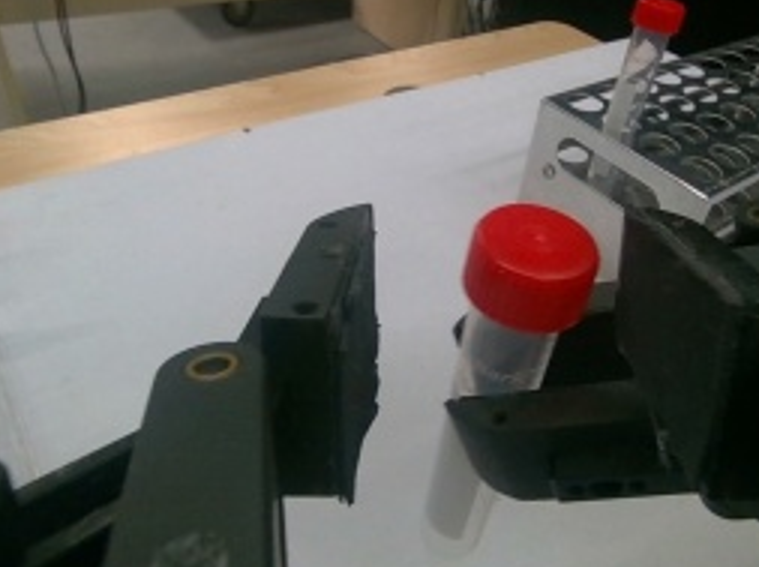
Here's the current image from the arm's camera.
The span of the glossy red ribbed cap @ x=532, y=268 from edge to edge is 0.02 m.
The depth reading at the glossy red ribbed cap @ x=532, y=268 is 0.10 m.
